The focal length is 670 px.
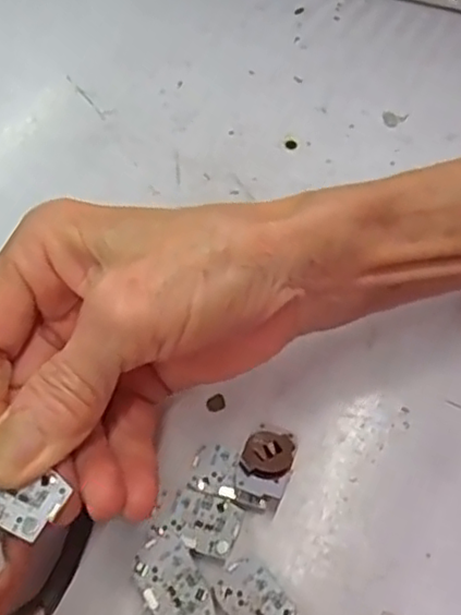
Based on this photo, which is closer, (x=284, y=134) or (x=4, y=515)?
(x=4, y=515)

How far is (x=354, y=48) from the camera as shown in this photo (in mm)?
365

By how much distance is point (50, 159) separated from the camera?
1.057ft

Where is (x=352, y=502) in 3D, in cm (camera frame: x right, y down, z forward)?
(4.3, 6.7, 24.5)

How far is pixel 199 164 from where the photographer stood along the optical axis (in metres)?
0.32

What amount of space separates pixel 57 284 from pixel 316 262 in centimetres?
7.8

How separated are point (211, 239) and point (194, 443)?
0.302ft

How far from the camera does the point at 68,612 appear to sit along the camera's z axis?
22.8 cm

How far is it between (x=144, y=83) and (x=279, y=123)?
76 mm

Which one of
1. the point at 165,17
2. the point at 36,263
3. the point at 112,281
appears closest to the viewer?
the point at 112,281

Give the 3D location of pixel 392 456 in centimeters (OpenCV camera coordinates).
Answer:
(6.0, 5.4, 25.4)

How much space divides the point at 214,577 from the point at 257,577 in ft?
0.05

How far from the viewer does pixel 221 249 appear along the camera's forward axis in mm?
190

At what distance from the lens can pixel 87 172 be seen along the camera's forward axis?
0.32 metres

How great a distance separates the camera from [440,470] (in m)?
0.25

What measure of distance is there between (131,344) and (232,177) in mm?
155

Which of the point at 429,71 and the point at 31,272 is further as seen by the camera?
the point at 429,71

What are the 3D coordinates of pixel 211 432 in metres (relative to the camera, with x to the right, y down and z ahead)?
(-0.006, 0.044, 0.256)

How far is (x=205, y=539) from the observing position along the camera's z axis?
23.4 centimetres

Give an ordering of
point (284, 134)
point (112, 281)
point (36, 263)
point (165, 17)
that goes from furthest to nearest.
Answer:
point (165, 17) > point (284, 134) > point (36, 263) > point (112, 281)

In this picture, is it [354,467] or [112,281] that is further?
[354,467]

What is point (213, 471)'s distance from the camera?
24.6 centimetres

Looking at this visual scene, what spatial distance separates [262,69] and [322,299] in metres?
0.19
